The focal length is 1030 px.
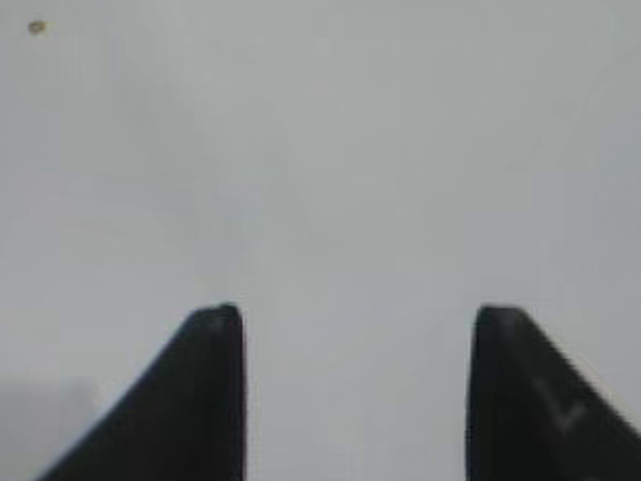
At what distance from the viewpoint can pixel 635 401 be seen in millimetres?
274

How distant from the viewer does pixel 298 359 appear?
0.926ft

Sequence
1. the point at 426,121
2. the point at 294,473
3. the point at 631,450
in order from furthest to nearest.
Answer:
1. the point at 426,121
2. the point at 294,473
3. the point at 631,450

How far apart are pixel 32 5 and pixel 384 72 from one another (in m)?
0.119

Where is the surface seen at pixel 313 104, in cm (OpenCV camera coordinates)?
(-0.2, -4.1, 31.4)

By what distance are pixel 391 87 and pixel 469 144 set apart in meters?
0.030

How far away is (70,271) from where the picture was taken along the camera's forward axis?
0.296m

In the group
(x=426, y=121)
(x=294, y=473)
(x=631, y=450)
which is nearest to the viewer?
(x=631, y=450)

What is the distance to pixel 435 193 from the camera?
0.300 meters

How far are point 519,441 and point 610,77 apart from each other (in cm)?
24.0

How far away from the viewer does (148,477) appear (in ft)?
0.278

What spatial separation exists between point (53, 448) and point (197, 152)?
9.1 cm

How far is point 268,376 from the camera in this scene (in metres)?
0.281

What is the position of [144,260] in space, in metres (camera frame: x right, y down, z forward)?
(-0.050, 0.005, 0.296)

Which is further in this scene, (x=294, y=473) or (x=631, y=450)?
(x=294, y=473)

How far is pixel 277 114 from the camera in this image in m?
0.314

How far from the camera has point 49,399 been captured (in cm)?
28.2

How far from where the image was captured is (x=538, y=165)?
30.3 centimetres

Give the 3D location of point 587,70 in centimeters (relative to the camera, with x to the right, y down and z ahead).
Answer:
(8.2, -5.2, 31.5)

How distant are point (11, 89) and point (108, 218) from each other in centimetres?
5.7

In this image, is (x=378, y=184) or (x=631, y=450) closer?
(x=631, y=450)

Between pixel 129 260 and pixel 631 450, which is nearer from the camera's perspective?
pixel 631 450

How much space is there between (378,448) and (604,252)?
0.083 meters
